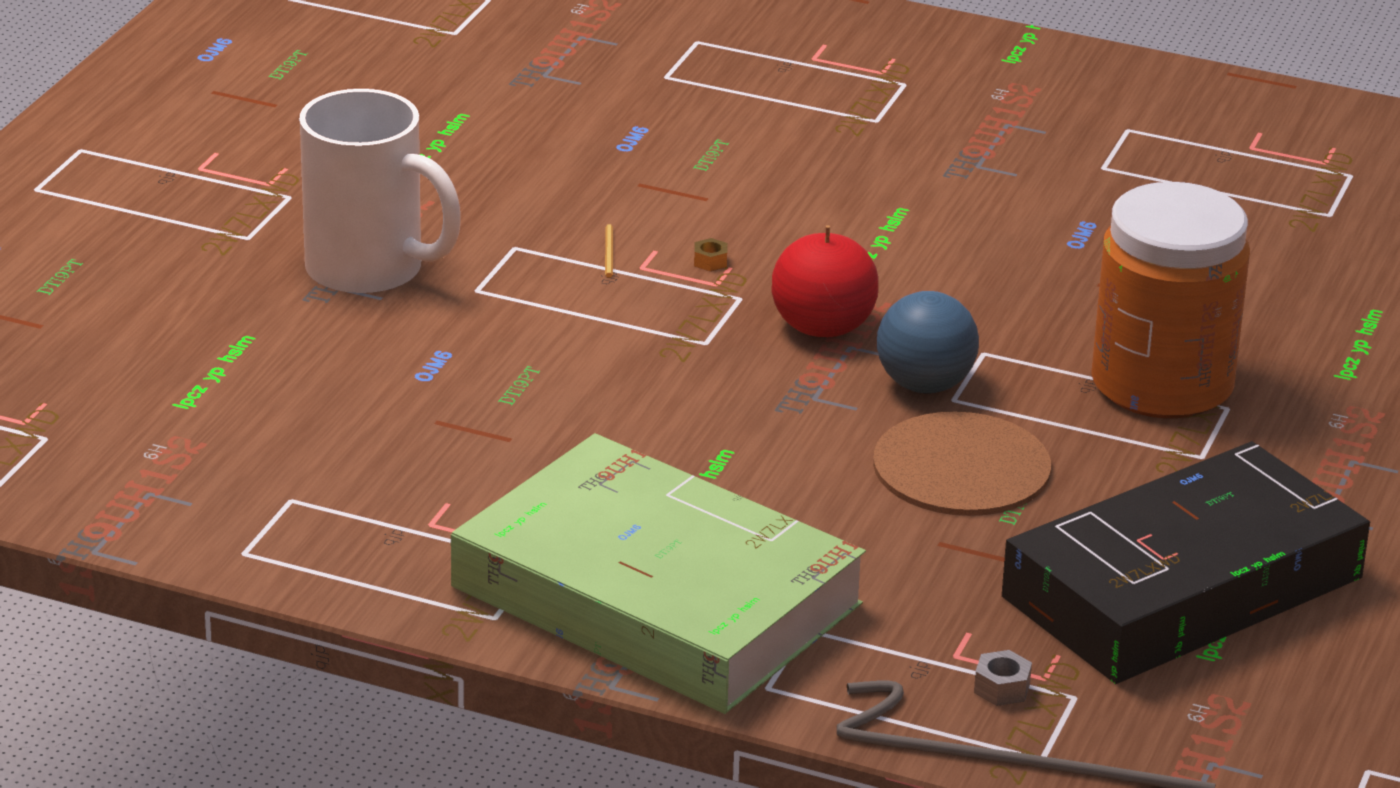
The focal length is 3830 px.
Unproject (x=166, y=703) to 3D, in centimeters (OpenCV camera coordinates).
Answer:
(-40.3, 23.4, 289.2)

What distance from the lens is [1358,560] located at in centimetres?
198.1

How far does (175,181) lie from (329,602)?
45.2cm

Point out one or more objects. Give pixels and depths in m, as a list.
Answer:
- coaster (962, 463): 2.067 m
- box (1184, 560): 1.936 m

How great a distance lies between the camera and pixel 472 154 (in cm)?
235.2

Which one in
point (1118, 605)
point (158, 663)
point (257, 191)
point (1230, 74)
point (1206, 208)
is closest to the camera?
point (1118, 605)

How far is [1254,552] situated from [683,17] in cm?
72.1

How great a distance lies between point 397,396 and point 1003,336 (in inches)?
13.75

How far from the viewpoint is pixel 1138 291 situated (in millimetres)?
2075

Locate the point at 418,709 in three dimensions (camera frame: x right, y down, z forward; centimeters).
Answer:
(-21.3, 23.8, 289.3)

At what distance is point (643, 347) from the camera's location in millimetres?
2167

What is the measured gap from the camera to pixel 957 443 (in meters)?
2.08

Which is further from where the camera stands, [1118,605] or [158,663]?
[158,663]

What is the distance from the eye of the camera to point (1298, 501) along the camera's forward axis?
1984 mm

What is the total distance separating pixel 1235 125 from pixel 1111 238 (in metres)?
0.34

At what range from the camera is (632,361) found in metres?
2.15

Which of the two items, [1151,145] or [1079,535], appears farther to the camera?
[1151,145]

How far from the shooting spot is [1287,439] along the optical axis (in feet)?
6.90
